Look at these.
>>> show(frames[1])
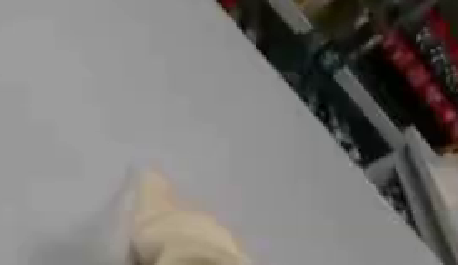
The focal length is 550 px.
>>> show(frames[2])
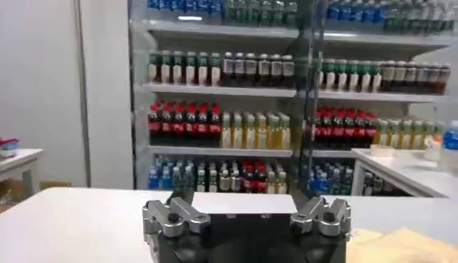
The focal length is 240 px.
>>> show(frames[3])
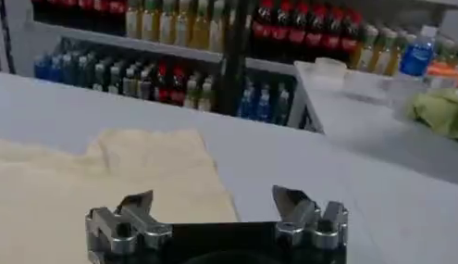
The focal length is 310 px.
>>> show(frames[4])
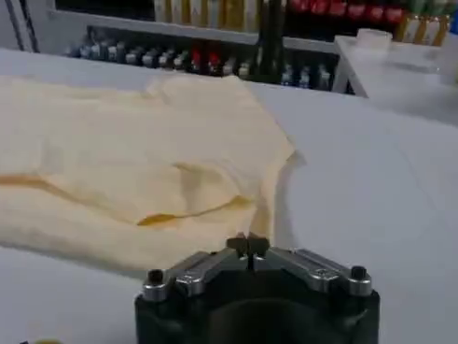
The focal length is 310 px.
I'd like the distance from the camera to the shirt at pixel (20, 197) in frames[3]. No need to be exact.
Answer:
33cm
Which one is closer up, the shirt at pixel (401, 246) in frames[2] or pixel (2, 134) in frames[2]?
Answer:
the shirt at pixel (401, 246) in frames[2]
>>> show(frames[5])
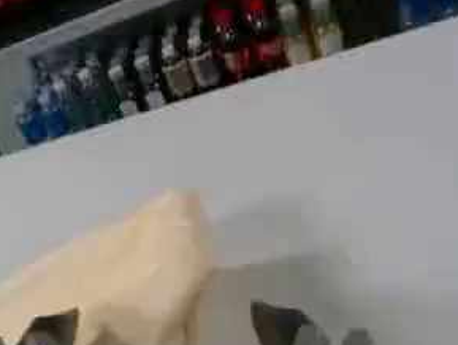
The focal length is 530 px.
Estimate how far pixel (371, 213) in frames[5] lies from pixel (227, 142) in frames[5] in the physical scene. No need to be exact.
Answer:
15cm
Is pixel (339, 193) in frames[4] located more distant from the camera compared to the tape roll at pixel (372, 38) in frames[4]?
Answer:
no
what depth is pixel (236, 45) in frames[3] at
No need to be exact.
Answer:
119cm
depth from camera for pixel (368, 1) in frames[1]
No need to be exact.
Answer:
127cm
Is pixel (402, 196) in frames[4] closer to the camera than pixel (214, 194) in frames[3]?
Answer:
yes
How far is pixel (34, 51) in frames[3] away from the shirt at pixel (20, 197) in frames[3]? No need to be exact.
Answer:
153cm
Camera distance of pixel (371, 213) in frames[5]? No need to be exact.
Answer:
32cm
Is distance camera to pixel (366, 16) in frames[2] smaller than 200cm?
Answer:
yes
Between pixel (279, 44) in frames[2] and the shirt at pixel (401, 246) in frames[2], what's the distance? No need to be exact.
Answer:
137cm
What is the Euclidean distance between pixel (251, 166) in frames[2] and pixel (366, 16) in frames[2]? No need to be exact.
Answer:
113cm
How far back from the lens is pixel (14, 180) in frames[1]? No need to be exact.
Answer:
20cm
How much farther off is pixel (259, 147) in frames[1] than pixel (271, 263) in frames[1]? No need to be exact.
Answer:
9cm
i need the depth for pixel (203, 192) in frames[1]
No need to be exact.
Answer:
32cm
